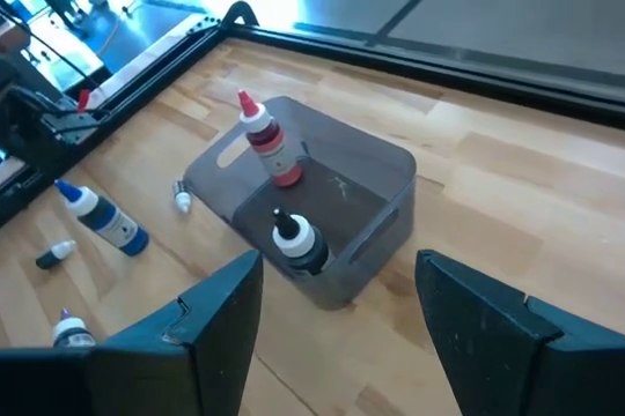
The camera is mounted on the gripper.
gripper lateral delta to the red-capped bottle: left: 5.7 cm
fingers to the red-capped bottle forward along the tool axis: 27.3 cm
